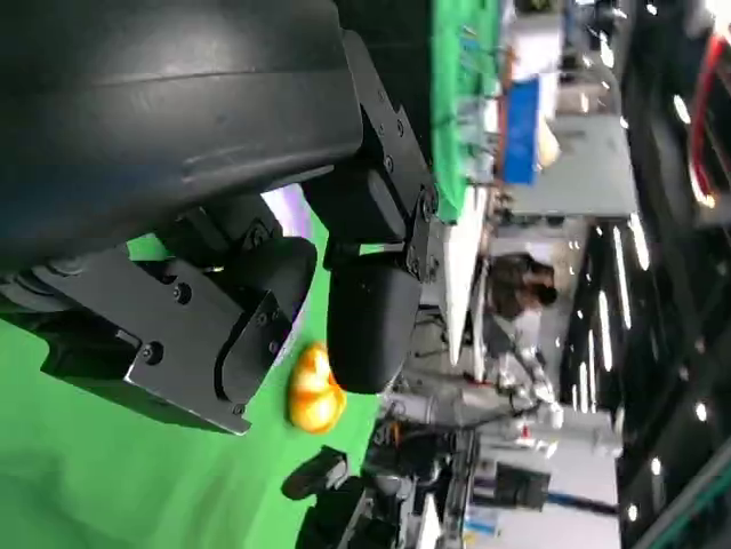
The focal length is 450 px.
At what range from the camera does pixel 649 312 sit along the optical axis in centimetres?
506.3

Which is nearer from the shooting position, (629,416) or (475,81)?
(475,81)

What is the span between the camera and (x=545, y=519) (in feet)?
9.707

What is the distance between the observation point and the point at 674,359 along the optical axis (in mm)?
4523

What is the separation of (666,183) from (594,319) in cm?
179.7

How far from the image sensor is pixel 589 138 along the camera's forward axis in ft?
5.009

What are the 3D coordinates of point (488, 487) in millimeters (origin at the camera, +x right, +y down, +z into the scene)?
(785, 1430, 3013)

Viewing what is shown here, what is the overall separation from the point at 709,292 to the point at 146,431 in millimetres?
5120

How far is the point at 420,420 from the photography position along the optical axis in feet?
9.749

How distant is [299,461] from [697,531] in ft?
16.021

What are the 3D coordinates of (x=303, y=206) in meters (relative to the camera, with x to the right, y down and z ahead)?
(-0.070, -0.072, 0.464)

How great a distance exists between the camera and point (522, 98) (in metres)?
1.036

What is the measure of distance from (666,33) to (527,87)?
554.2 centimetres

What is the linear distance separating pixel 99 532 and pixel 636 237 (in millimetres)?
6190

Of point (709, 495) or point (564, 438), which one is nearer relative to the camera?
point (564, 438)

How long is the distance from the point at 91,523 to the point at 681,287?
5.491 metres

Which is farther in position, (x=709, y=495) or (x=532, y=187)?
(x=709, y=495)

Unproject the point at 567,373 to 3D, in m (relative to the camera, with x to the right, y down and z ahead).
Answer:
(2.485, 1.241, 5.702)

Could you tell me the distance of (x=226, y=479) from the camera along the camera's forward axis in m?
0.403

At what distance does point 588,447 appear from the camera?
8.886 ft

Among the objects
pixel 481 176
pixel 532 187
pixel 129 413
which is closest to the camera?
pixel 129 413

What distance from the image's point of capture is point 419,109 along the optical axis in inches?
36.62

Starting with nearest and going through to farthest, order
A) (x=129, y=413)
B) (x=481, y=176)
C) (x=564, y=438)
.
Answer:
(x=129, y=413)
(x=481, y=176)
(x=564, y=438)
